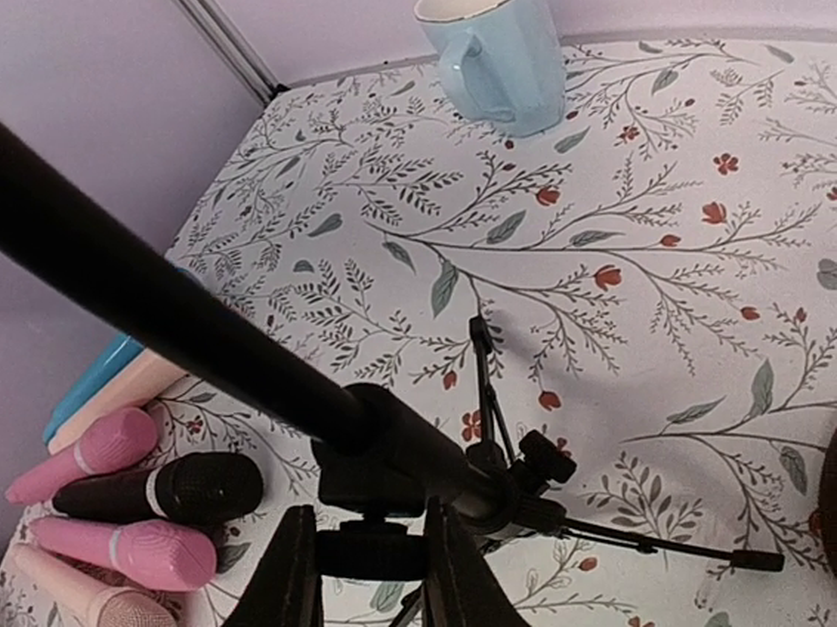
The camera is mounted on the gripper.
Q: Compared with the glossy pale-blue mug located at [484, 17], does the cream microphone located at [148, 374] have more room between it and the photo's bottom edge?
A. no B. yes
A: A.
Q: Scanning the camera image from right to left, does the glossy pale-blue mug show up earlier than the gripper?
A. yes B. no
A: A.
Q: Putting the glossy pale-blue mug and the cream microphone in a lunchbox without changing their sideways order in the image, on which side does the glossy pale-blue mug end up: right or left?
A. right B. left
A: A.
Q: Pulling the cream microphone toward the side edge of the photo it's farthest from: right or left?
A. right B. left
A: A.
